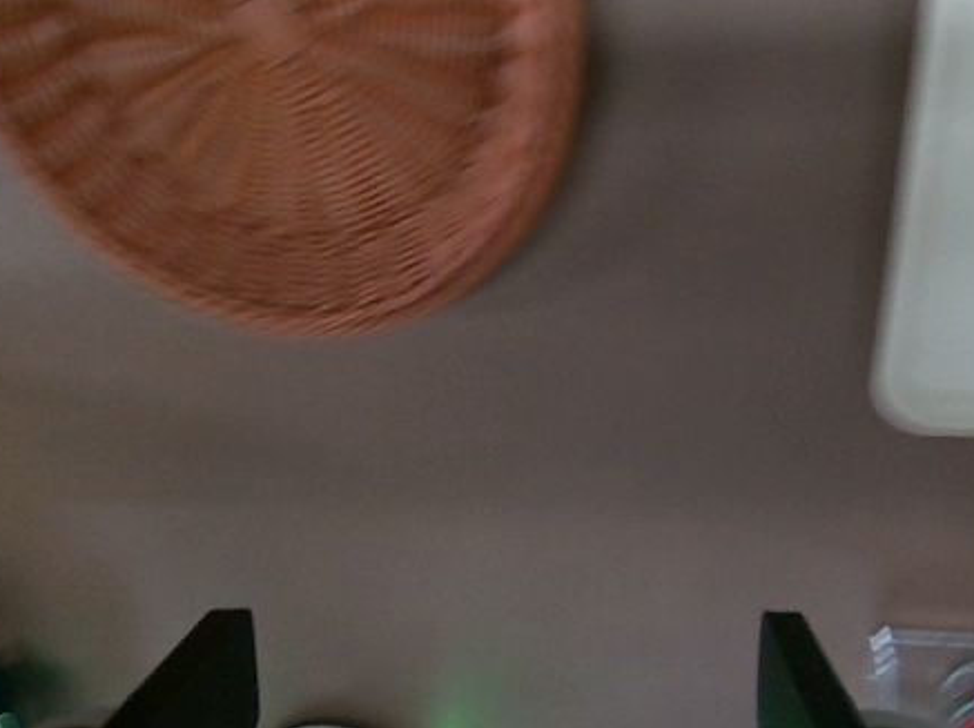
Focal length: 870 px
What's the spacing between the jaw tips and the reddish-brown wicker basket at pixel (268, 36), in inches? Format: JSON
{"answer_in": 13.7}

